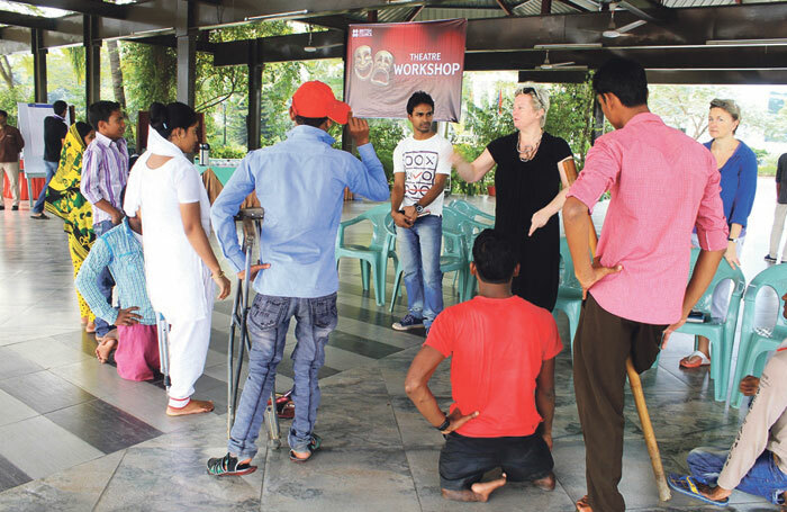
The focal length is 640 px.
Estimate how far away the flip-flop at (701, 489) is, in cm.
254.3
